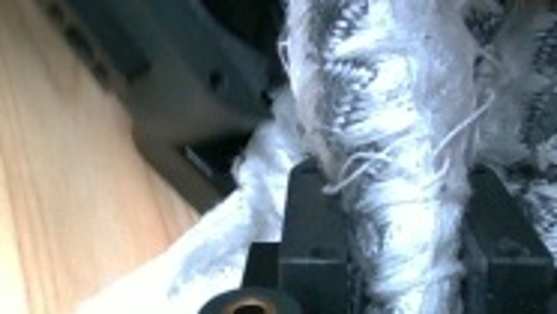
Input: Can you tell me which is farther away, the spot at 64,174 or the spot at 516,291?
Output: The spot at 64,174.
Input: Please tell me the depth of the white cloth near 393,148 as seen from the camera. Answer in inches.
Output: The depth is 3.3 in.
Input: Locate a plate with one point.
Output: I'd need a view that shows the plate, and this one doesn't.
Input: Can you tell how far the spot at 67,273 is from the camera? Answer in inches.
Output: 4.6 in, roughly.
